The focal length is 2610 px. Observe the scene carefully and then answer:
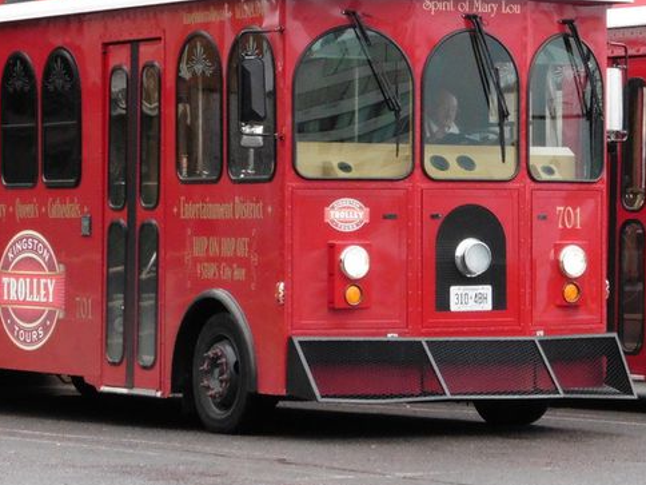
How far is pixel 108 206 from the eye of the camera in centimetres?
1837

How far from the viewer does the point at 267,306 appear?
16.6m

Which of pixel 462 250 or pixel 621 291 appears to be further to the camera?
pixel 621 291

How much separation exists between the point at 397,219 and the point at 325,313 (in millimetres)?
775

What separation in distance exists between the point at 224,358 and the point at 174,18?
7.73ft

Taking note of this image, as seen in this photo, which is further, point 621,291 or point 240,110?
point 621,291

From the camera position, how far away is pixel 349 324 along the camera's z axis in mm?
16585

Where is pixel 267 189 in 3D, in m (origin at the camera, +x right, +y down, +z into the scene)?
(-0.35, -0.34, 16.66)

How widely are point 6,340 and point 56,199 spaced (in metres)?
1.27

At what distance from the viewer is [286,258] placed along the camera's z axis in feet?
54.0

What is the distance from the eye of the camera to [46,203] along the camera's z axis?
62.4ft

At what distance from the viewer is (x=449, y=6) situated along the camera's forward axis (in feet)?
55.5

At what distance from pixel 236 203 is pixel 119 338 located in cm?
172

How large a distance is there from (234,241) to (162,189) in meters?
1.04

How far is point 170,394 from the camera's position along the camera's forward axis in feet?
57.8

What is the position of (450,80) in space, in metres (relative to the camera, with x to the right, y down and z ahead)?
(0.83, -1.05, 16.91)

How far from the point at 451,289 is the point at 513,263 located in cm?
49

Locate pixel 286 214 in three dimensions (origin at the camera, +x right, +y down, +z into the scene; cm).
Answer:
(-23, -18, 1648)

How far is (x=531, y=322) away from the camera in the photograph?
17.1 m

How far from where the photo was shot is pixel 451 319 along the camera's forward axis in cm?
1684
